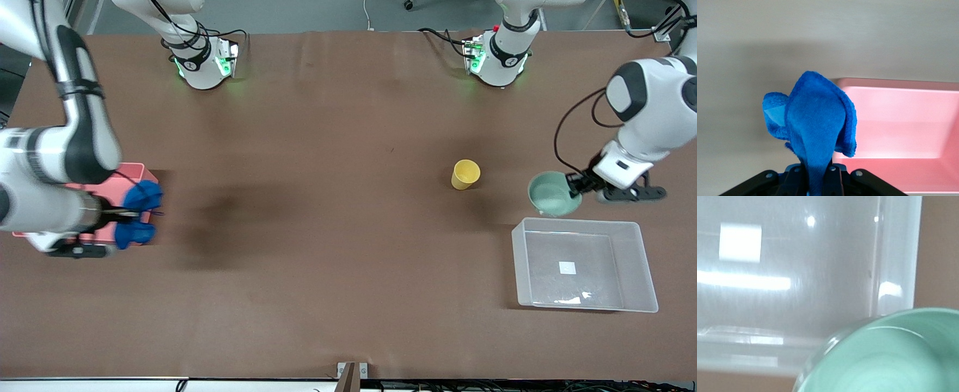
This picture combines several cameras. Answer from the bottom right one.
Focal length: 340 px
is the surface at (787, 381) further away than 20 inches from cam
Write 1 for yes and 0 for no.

0

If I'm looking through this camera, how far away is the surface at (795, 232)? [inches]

15 inches.

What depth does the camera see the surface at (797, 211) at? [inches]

Looks like 15 inches.

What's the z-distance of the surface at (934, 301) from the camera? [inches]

It's about 15 inches away.

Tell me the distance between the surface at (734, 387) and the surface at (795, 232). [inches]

About 7 inches apart.

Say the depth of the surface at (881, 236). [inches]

Somewhere near 15 inches.

